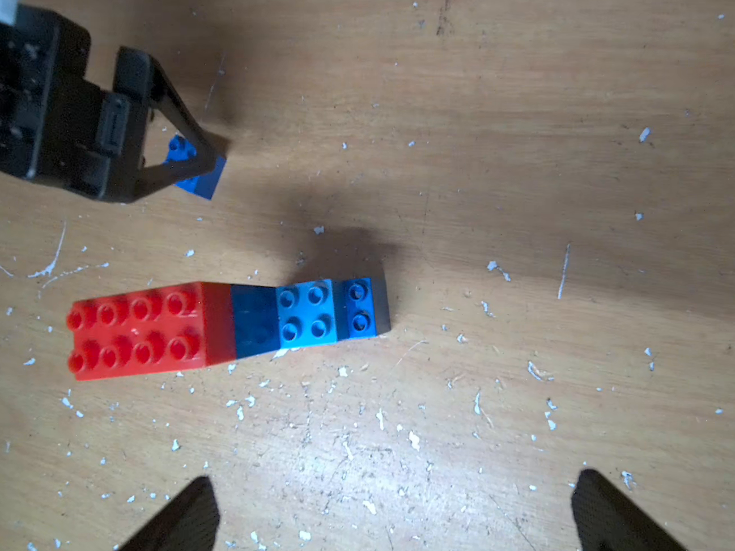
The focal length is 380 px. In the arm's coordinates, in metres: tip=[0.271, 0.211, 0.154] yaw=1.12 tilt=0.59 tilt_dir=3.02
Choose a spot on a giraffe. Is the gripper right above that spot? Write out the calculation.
Giraffe: pixel (224, 323)
Spot straight below the gripper: (437, 389)
Offset right in the picture ≈ -0.080 m
Offset up in the picture ≈ 0.038 m
Picture right, in the arm's axes = (cos(yaw), sin(yaw)) = (cos(1.12), sin(1.12)) = (0.436, 0.900)
Picture up, in the arm's axes = (-sin(yaw), cos(yaw)) = (-0.900, 0.436)
Move = offset right * picture right + offset up * picture up = -0.080 * (0.436, 0.900) + 0.038 * (-0.900, 0.436) = (-0.069, -0.055) m
New position = tip + move = (0.271, 0.211) + (-0.069, -0.055) = (0.202, 0.156) m
Distance to move = sqrt((-0.069)^2 + (-0.055)^2) = 0.088 m
Lined up (within 0.02 m)? 0.088 >= 0.02, so no
